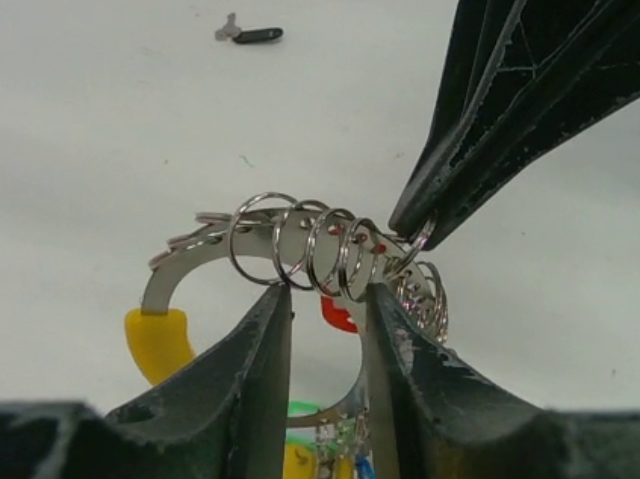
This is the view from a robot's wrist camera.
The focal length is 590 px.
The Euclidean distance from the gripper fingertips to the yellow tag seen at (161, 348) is 5.5 cm.
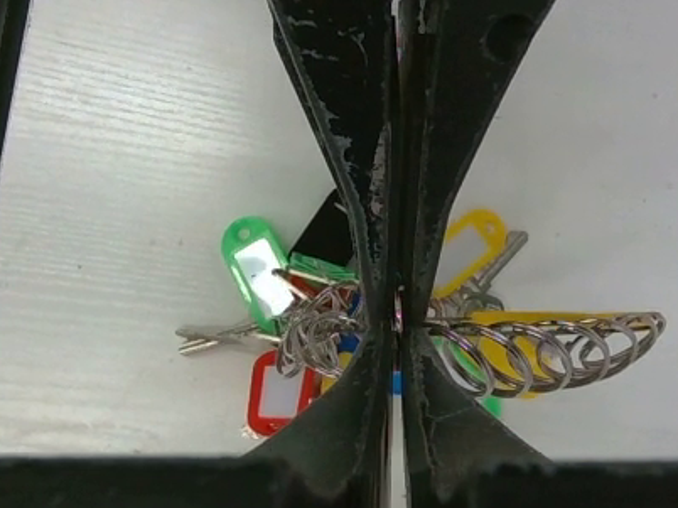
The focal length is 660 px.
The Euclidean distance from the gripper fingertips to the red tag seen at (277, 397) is 12.7 cm.
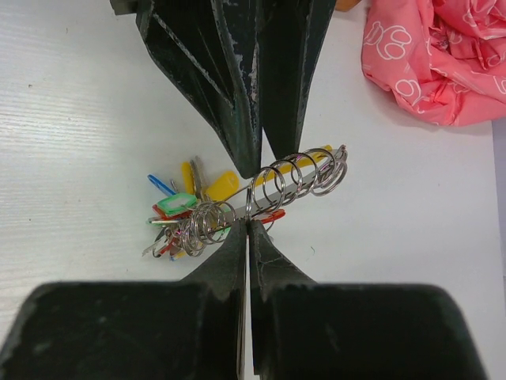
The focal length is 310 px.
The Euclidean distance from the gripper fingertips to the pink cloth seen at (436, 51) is 42.4 cm.
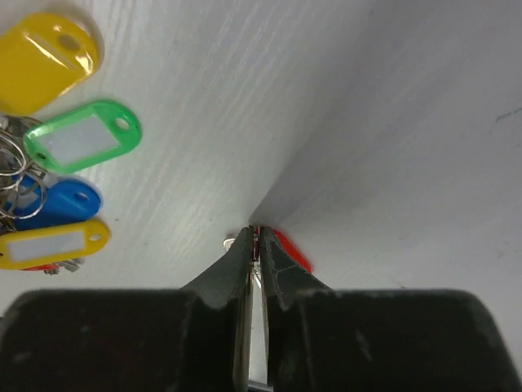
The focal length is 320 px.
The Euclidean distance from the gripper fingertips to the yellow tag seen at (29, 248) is 10.6 cm.
